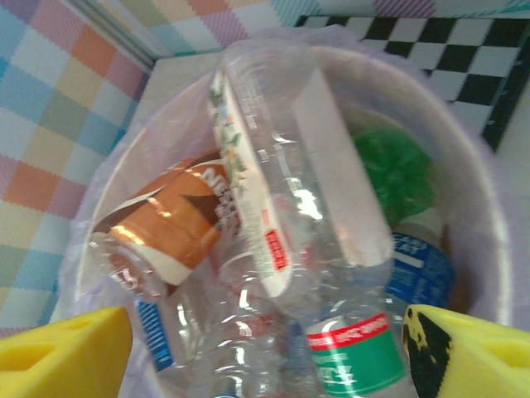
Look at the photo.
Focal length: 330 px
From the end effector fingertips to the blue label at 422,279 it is fourteen centimetres.
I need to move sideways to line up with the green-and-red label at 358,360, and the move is four centimetres right.
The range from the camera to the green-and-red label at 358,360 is fourteen centimetres.
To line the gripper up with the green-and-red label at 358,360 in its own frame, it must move five centimetres down.
